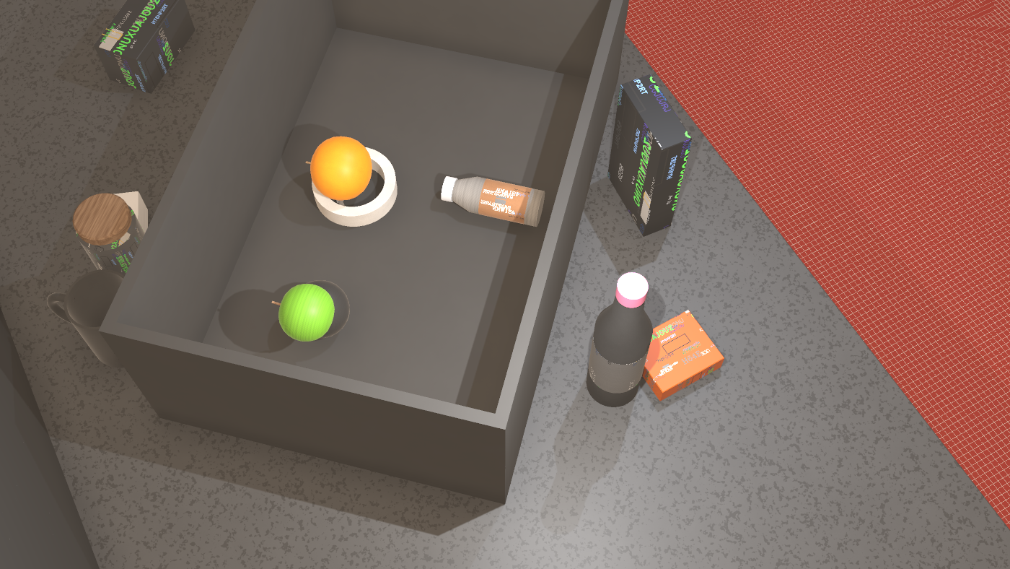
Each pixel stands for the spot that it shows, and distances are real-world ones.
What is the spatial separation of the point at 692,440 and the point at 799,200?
3.840 ft

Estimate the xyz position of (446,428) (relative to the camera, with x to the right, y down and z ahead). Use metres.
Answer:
(-0.055, 0.136, 1.073)

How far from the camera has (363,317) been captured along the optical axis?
1335mm

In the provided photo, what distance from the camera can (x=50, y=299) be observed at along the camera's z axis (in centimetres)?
125.9

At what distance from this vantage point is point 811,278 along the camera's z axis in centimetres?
136.4

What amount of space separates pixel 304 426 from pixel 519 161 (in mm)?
462

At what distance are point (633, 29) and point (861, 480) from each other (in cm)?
150.7

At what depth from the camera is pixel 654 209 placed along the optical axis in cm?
134.2

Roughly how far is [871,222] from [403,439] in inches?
57.35

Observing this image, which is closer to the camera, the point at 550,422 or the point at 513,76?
the point at 550,422

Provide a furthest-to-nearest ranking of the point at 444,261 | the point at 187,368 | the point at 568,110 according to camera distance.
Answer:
the point at 568,110, the point at 444,261, the point at 187,368

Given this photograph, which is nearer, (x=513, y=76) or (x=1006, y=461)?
(x=513, y=76)

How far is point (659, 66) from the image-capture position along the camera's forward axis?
247.8 cm

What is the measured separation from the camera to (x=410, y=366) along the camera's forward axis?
1304mm

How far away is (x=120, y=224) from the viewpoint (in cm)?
123.6

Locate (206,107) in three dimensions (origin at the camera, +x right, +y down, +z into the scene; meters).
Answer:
(-0.317, -0.188, 1.210)

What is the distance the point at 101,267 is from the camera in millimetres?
1282
